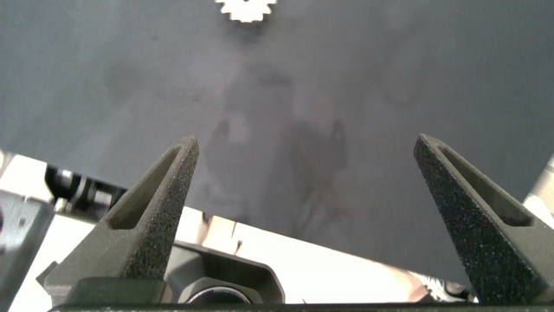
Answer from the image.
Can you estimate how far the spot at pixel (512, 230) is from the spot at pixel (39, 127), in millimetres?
325
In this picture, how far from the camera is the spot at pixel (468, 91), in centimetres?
26.4
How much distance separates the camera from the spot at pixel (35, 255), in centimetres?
33.2
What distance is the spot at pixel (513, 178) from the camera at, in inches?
11.7
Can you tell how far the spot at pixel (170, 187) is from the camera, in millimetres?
92
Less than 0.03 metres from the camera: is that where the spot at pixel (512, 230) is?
No.
